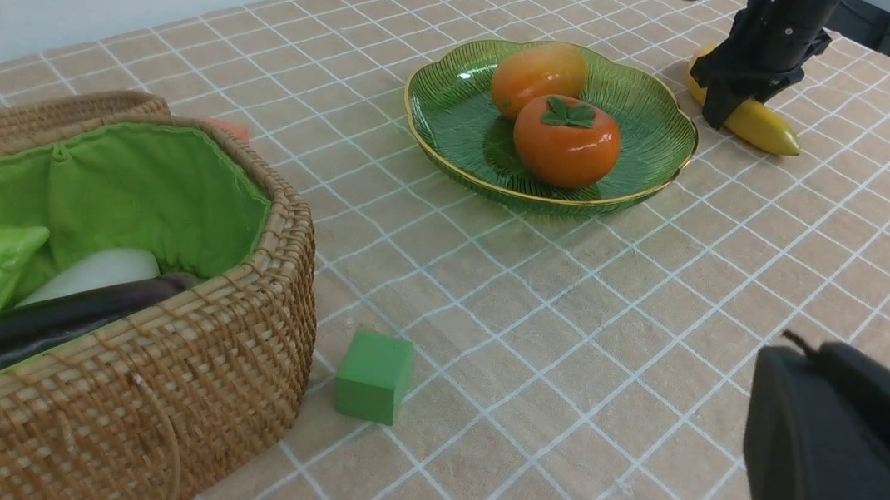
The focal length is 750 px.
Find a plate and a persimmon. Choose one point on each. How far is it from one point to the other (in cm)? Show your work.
Plate: at (461, 131), depth: about 70.2 cm
Persimmon: at (567, 136), depth: about 59.2 cm
Offset across the image: about 9.3 cm
Depth offset = 70.2 - 59.2 = 11.0 cm
Total distance = sqrt(offset across the image^2 + depth offset^2) = sqrt(9.3^2 + 11.0^2) = 14.4 cm
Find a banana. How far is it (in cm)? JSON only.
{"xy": [756, 124], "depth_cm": 72.8}
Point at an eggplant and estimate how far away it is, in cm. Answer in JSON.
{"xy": [32, 328], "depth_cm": 34.0}
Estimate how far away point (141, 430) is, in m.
0.331
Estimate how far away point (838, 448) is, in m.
0.084
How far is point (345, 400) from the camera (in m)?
0.438
